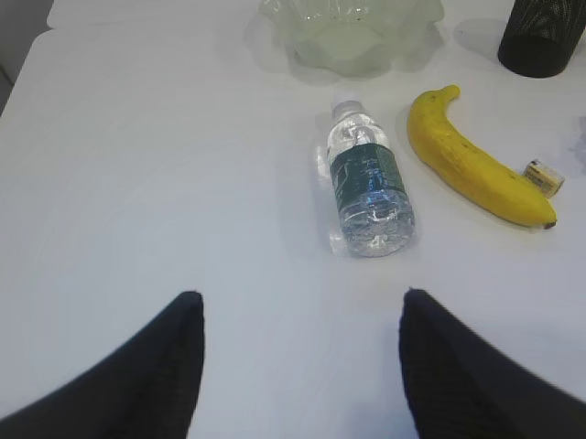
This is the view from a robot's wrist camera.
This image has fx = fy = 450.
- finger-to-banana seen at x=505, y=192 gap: 32.1 centimeters
